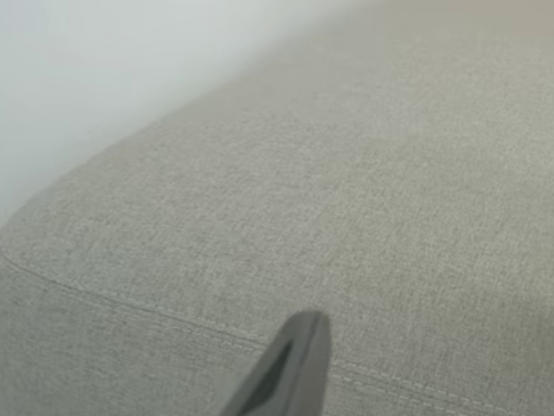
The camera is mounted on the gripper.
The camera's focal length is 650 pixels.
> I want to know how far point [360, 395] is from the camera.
About 13.2 in.
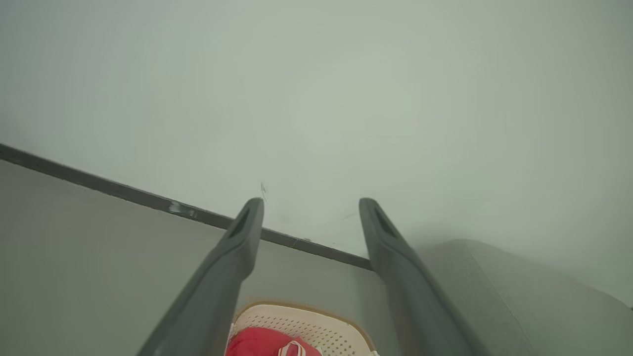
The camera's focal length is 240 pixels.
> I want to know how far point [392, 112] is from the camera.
About 20.1 in.
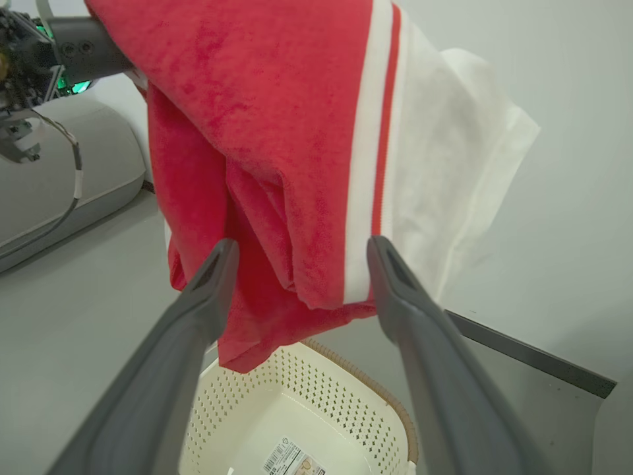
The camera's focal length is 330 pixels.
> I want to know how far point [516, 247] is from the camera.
About 19.5 in.
